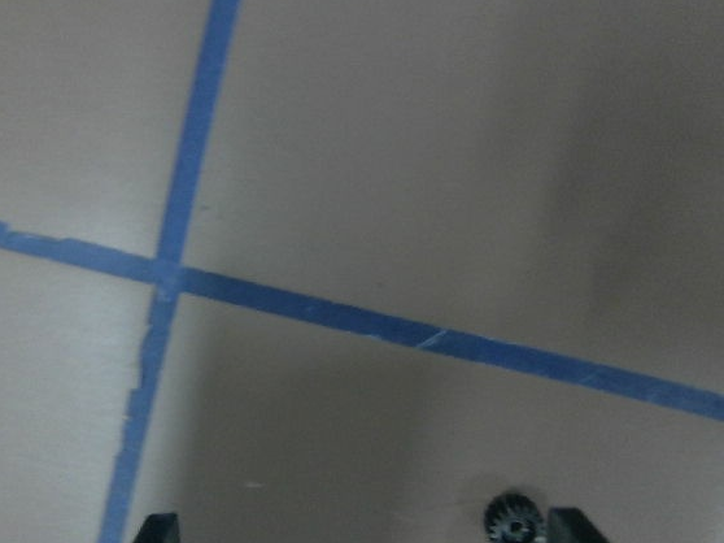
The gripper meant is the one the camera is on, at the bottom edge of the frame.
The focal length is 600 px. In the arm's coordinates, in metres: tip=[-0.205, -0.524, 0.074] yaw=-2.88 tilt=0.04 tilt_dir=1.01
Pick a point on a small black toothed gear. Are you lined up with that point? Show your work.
Small black toothed gear: pixel (514, 525)
Where the gripper would land: (351, 427)
Gap right in the picture ≈ 0.064 m
Gap up in the picture ≈ -0.040 m
Picture right, in the arm's axes = (cos(yaw), sin(yaw)) = (cos(-2.88), sin(-2.88)) = (-0.966, -0.259)
Picture up, in the arm's axes = (-sin(yaw), cos(yaw)) = (0.259, -0.966)
Move = gap right × picture right + gap up × picture up = 0.064 × (-0.966, -0.259) + (-0.040) × (0.259, -0.966) = (-0.072, 0.022) m
New position = tip + move = (-0.205, -0.524) + (-0.072, 0.022) = (-0.277, -0.502) m
Length of the move = √((-0.072)² + 0.022²) = 0.075 m
Lined up (within 0.02 m)? 0.075 ≥ 0.02, so no
